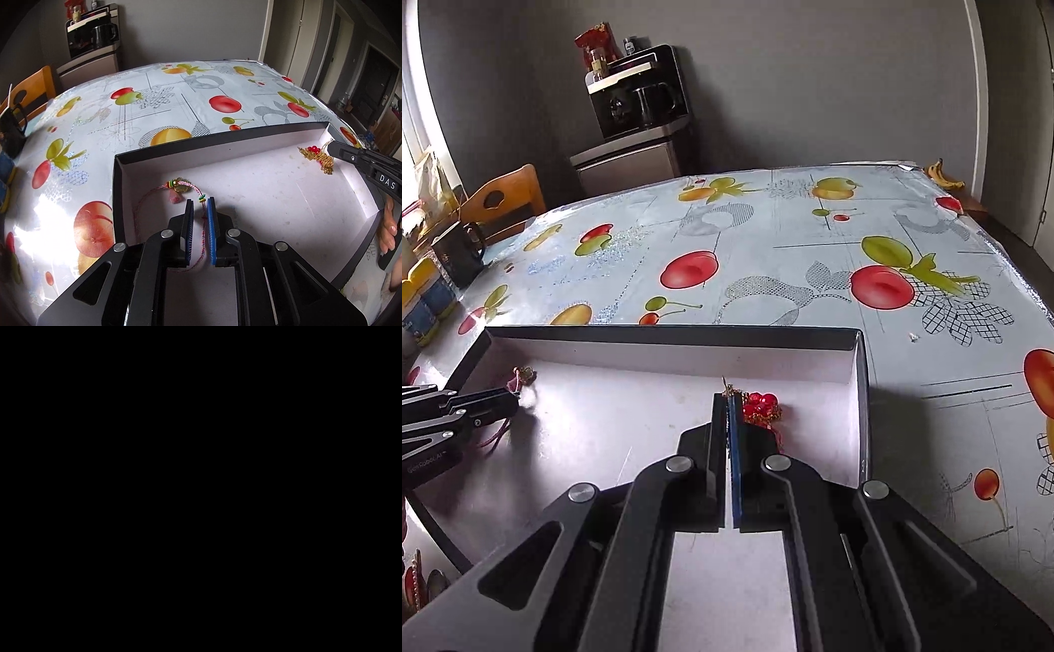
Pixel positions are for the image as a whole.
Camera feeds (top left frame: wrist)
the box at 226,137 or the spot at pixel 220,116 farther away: spot at pixel 220,116
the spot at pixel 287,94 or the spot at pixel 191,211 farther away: spot at pixel 287,94
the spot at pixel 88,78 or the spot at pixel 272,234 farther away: spot at pixel 88,78
